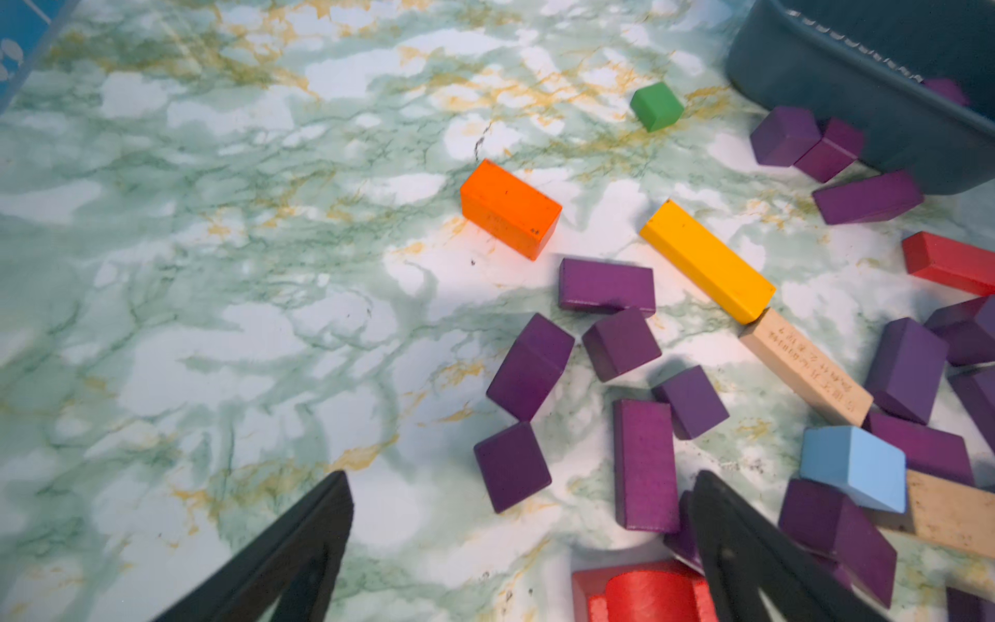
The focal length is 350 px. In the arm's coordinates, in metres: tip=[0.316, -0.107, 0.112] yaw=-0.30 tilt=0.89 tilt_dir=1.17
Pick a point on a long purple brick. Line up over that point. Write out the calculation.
Long purple brick: at (648, 510)
Going straight down, the gripper lands at: (494, 474)
Gap right in the image ≈ 0.079 m
Gap up in the image ≈ -0.016 m
Image right, in the arm's axes = (cos(yaw), sin(yaw)) = (cos(-0.30), sin(-0.30)) = (0.955, -0.296)
Image up, in the arm's axes = (-sin(yaw), cos(yaw)) = (0.296, 0.955)
Move = gap right * image right + gap up * image up = 0.079 * (0.955, -0.296) + (-0.016) * (0.296, 0.955) = (0.071, -0.039) m
Goal = tip + move = (0.316, -0.107) + (0.071, -0.039) = (0.387, -0.146) m
Length of the move = sqrt(0.071^2 + (-0.039)^2) = 0.081 m
Lined up before moving (within 0.02 m)? 0.081 >= 0.02, so no
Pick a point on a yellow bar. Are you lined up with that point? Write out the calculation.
Yellow bar: at (696, 251)
Going straight down, the gripper lands at: (494, 474)
Gap right in the image ≈ 0.134 m
Gap up in the image ≈ 0.126 m
Image right, in the arm's axes = (cos(yaw), sin(yaw)) = (cos(-0.30), sin(-0.30)) = (0.955, -0.296)
Image up, in the arm's axes = (-sin(yaw), cos(yaw)) = (0.296, 0.955)
Move = gap right * image right + gap up * image up = 0.134 * (0.955, -0.296) + 0.126 * (0.296, 0.955) = (0.165, 0.081) m
Goal = tip + move = (0.316, -0.107) + (0.165, 0.081) = (0.481, -0.026) m
Length of the move = sqrt(0.165^2 + 0.081^2) = 0.184 m
Lined up (within 0.02 m)? 0.184 >= 0.02, so no
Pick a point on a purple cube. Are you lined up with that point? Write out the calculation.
Purple cube: at (620, 342)
Going straight down, the gripper lands at: (494, 474)
Gap right in the image ≈ 0.068 m
Gap up in the image ≈ 0.062 m
Image right, in the arm's axes = (cos(yaw), sin(yaw)) = (cos(-0.30), sin(-0.30)) = (0.955, -0.296)
Image up, in the arm's axes = (-sin(yaw), cos(yaw)) = (0.296, 0.955)
Move = gap right * image right + gap up * image up = 0.068 * (0.955, -0.296) + 0.062 * (0.296, 0.955) = (0.083, 0.039) m
Goal = tip + move = (0.316, -0.107) + (0.083, 0.039) = (0.399, -0.068) m
Length of the move = sqrt(0.083^2 + 0.039^2) = 0.092 m
Lined up (within 0.02 m)? 0.092 >= 0.02, so no
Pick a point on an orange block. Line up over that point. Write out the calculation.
Orange block: at (506, 206)
Going straight down, the gripper lands at: (494, 474)
Gap right in the image ≈ 0.004 m
Gap up in the image ≈ 0.139 m
Image right, in the arm's axes = (cos(yaw), sin(yaw)) = (cos(-0.30), sin(-0.30)) = (0.955, -0.296)
Image up, in the arm's axes = (-sin(yaw), cos(yaw)) = (0.296, 0.955)
Move = gap right * image right + gap up * image up = 0.004 * (0.955, -0.296) + 0.139 * (0.296, 0.955) = (0.045, 0.132) m
Goal = tip + move = (0.316, -0.107) + (0.045, 0.132) = (0.361, 0.025) m
Length of the move = sqrt(0.045^2 + 0.132^2) = 0.139 m
Lined up before moving (within 0.02 m)? 0.139 >= 0.02, so no
